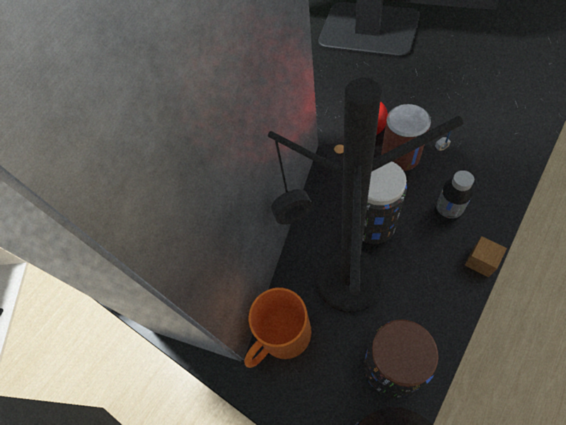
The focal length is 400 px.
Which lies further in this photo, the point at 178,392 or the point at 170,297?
the point at 178,392

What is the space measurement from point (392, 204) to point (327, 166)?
0.684 ft

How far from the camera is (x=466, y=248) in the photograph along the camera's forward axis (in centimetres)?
67.8

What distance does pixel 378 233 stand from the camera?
659mm

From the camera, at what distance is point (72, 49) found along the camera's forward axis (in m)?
0.198

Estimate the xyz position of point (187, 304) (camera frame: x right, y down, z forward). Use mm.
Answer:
(-93, 91, 391)

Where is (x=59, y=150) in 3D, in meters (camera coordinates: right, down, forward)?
(-0.115, -0.032, 0.204)

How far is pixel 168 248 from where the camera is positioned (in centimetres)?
33.2

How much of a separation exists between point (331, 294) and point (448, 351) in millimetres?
195

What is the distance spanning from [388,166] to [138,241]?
418 mm

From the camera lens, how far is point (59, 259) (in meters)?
0.326

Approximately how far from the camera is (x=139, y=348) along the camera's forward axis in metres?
1.313

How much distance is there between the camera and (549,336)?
1.184 metres

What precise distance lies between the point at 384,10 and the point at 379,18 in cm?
10.4

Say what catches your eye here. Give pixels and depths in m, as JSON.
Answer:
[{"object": "jar", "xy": [384, 202], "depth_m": 0.579}, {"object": "cube", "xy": [485, 256], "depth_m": 0.627}, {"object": "mug", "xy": [278, 326], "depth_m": 0.648}]

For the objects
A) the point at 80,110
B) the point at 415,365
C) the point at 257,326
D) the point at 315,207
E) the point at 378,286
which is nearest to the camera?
the point at 80,110

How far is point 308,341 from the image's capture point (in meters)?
0.621
